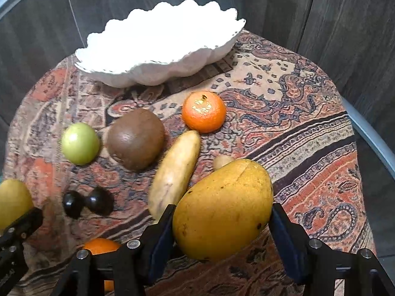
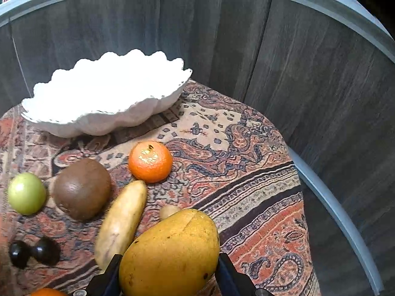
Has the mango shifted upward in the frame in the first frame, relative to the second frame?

Yes

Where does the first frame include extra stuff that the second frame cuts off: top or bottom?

Bottom

